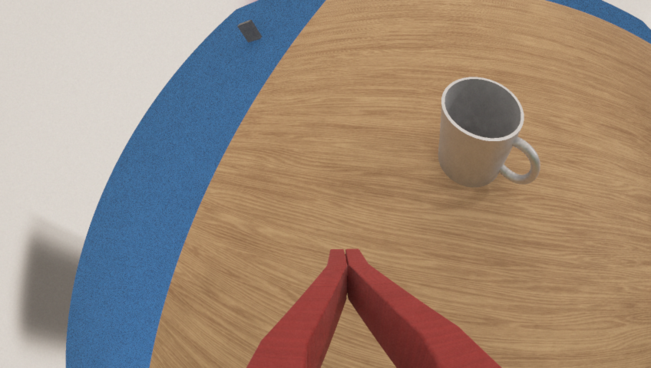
**Question:** Should the hand be moved left or right to match up with the mug at (484, 119)?
**Answer:** right

**Question:** Should the hand be moved left or right to match up with pixel (415, 268)?
**Answer:** right

**Question:** Should the hand be moved left or right to match up with pixel (595, 209)?
**Answer:** right

**Question:** Sideways distance, fingertips to pixel (328, 251), in mm? No need to be exact. Leave out the unit. Count right as positive.
**Answer:** -8

**Question:** The mug at (484, 119) — depth, in mm? No need to be exact. Leave out the unit.
**Answer:** 227

